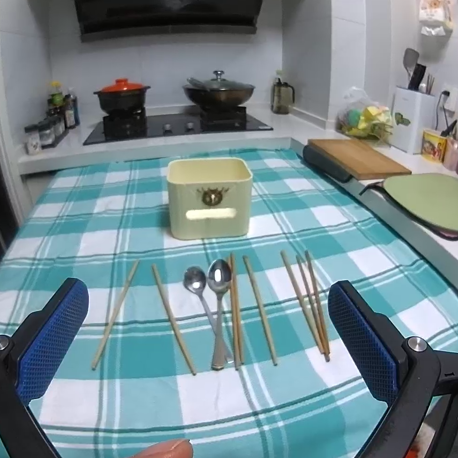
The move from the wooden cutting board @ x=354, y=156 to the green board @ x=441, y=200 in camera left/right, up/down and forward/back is 0.140 m to the right, 0.132 m down and 0.239 m back.
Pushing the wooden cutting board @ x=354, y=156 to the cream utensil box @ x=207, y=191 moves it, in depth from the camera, closer
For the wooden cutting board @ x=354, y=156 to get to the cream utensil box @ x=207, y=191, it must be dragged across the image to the left.
